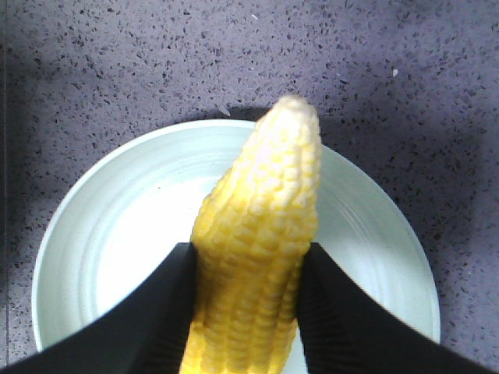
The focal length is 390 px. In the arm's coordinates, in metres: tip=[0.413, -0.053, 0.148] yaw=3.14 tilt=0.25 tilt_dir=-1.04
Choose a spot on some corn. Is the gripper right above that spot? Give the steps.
Corn: at (255, 225)
Where the gripper would land: (249, 271)
Offset right in the image ~ 0.003 m
Offset up in the image ~ 0.019 m
Image right, in the arm's axes = (cos(yaw), sin(yaw)) = (cos(3.14), sin(3.14)) = (-1.000, 0.002)
Image up, in the arm's axes = (-sin(yaw), cos(yaw)) = (-0.002, -1.000)
Move = offset right * image right + offset up * image up = 0.003 * (-1.000, 0.002) + 0.019 * (-0.002, -1.000) = (-0.003, -0.019) m
Target = tip + move = (0.413, -0.053) + (-0.003, -0.019) = (0.410, -0.072) m
Distance to move = sqrt((-0.003)**2 + (-0.019)**2) = 0.019 m
Lined up (within 0.02 m)? 0.019 < 0.02, so yes
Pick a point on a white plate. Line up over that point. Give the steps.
White plate: at (134, 204)
Where the gripper would land: (249, 271)
Offset right in the image ~ -0.069 m
Offset up in the image ~ 0.001 m
Image right, in the arm's axes = (cos(yaw), sin(yaw)) = (cos(3.14), sin(3.14)) = (-1.000, 0.002)
Image up, in the arm's axes = (-sin(yaw), cos(yaw)) = (-0.002, -1.000)
Move = offset right * image right + offset up * image up = -0.069 * (-1.000, 0.002) + 0.001 * (-0.002, -1.000) = (0.069, -0.001) m
Target = tip + move = (0.413, -0.053) + (0.069, -0.001) = (0.482, -0.054) m
Distance to move = sqrt(0.069**2 + (-0.001)**2) = 0.069 m
Lined up before the move (within 0.02 m)? 0.069 >= 0.02, so no
